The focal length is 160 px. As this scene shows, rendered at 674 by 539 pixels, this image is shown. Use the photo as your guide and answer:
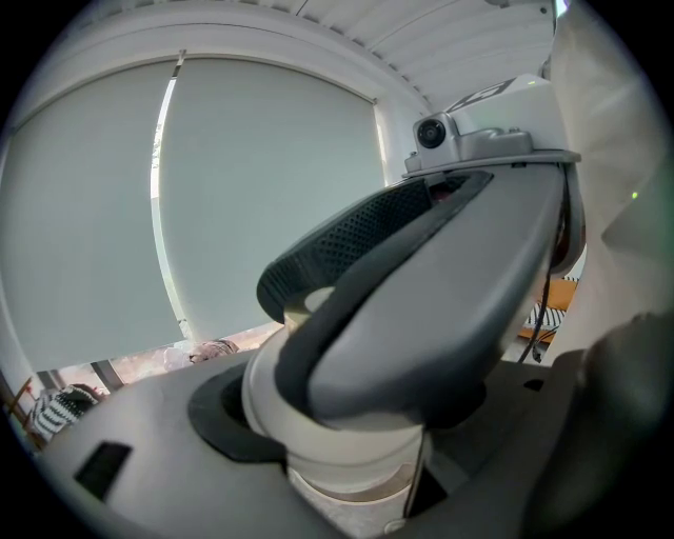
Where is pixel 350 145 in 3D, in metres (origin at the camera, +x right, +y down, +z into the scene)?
(0.096, -1.034, 1.162)

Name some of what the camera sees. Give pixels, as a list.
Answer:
- container (338, 446)

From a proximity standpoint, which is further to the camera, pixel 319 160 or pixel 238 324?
pixel 319 160

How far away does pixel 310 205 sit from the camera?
1041mm

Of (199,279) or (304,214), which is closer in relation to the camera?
(199,279)

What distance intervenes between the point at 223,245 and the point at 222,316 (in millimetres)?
414

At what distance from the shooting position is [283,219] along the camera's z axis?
949mm

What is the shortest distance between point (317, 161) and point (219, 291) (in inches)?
42.00

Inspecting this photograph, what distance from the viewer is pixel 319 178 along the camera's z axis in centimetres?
105.1

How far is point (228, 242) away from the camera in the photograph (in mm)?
775

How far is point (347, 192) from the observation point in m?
1.208

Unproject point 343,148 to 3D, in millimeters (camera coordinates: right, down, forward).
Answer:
(41, -970, 1130)

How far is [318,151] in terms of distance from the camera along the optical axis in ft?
3.307

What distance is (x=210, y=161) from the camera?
0.634 m

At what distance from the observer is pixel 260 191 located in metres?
0.835

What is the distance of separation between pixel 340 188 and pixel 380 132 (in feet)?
3.050

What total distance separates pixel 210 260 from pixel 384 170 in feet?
5.511

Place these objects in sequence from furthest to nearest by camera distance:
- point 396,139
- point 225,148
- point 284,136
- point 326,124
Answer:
point 396,139
point 326,124
point 284,136
point 225,148
